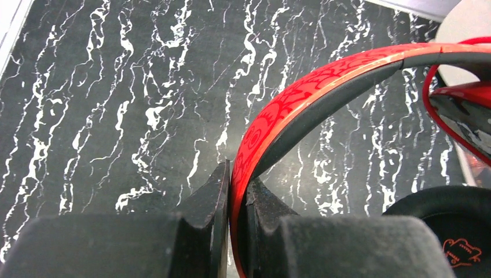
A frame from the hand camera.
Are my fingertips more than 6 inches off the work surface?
Yes
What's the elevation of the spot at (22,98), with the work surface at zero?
Approx. 0.0 inches
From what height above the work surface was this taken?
Approx. 17.1 inches
